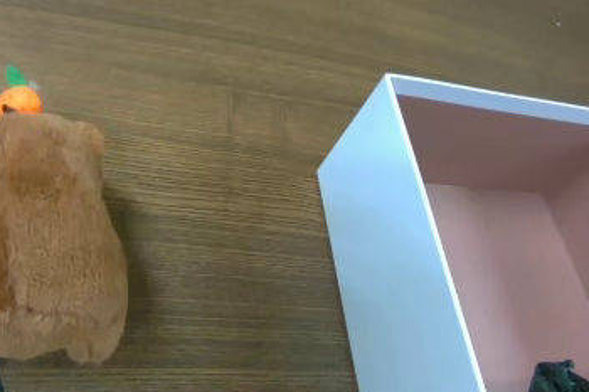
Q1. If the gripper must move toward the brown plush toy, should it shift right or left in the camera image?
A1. left

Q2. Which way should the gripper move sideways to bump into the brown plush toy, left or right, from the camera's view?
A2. left

